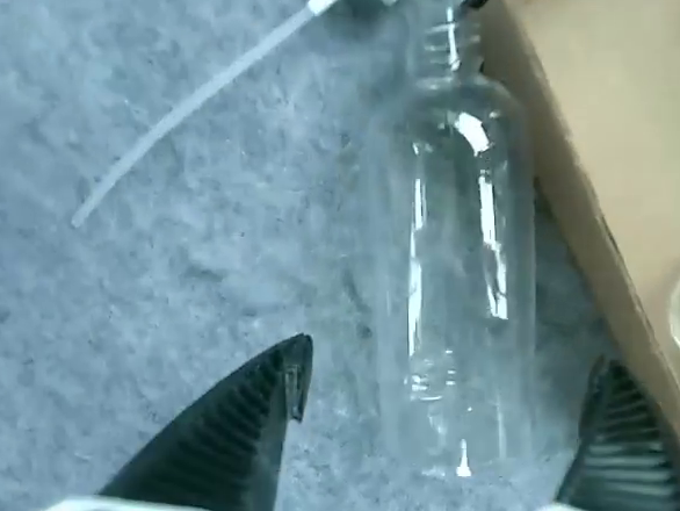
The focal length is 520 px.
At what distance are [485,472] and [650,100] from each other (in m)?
0.125

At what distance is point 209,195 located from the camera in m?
0.154

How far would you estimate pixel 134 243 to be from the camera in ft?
0.515

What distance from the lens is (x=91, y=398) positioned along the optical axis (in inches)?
6.62

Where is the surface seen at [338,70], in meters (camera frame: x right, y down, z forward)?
(0.000, -0.052, 0.147)

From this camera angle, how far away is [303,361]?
0.373ft

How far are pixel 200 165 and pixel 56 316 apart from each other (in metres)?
0.064

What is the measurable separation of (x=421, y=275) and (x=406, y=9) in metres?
0.074

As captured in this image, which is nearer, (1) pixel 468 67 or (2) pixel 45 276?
(1) pixel 468 67

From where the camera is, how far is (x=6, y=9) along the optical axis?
144 millimetres

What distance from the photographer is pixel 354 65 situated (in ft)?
0.480

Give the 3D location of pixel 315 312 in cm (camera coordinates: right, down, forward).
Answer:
(-0.8, 1.8, 16.1)

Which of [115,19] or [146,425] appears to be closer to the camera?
[115,19]

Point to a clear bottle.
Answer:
[462, 242]

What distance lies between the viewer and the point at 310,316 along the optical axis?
6.36 inches

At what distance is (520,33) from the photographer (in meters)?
0.108

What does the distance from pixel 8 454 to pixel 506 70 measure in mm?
189

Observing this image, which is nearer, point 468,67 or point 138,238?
point 468,67
